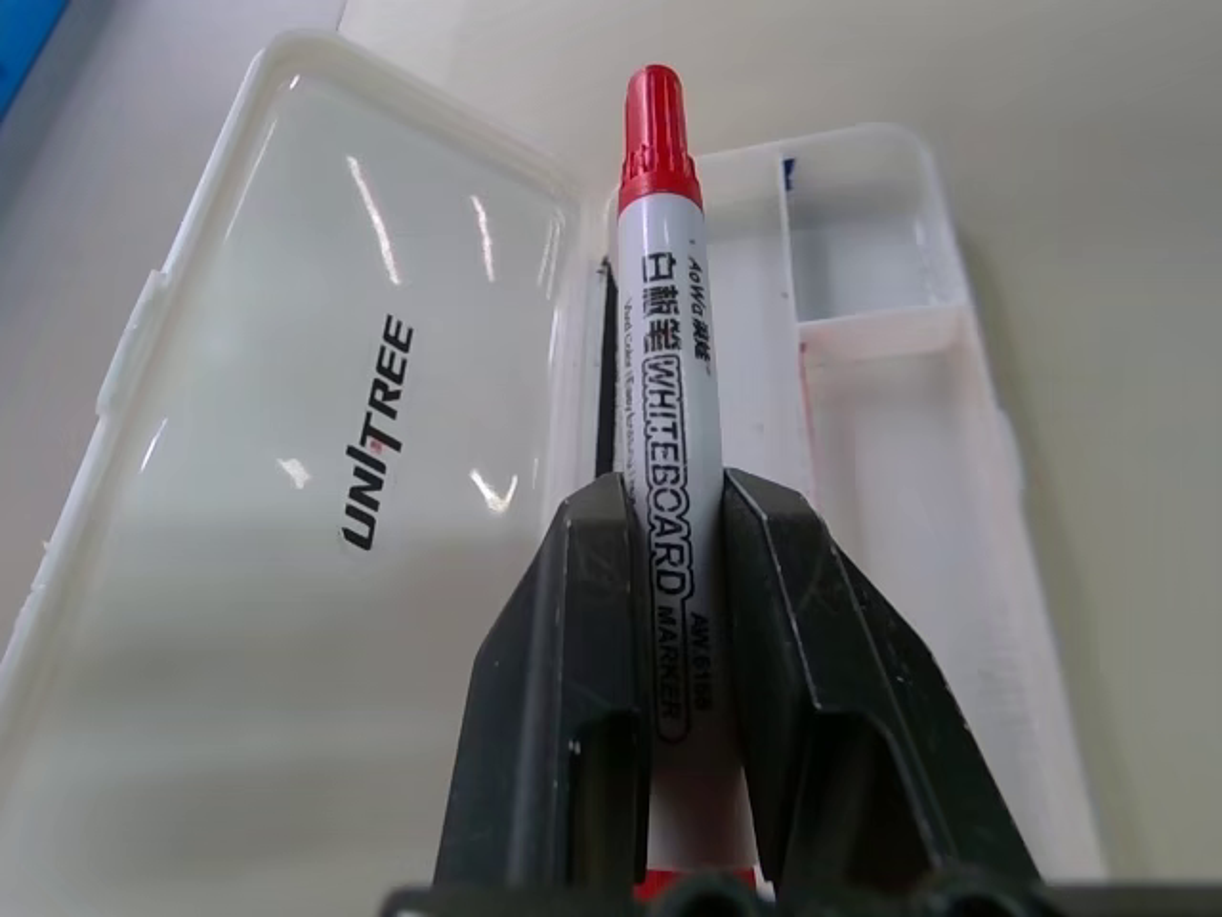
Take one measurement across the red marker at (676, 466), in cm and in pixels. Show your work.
Real size ≈ 1.2 cm
Endpoints: (626, 470), (721, 464)
Size in pixels = √((721 − 626)² + (470 − 464)²) = 95 px
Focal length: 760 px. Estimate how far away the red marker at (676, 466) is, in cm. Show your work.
Depth = focal length × real size / size in pixels = 760 × 1.2 / 95 = 9.6 cm
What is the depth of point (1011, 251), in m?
0.181
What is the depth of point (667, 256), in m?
0.106
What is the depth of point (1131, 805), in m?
0.124
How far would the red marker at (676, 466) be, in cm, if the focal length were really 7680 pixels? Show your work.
Depth = focal length × real size / size in pixels = 7680 × 1.2 / 95 = 97.0 cm
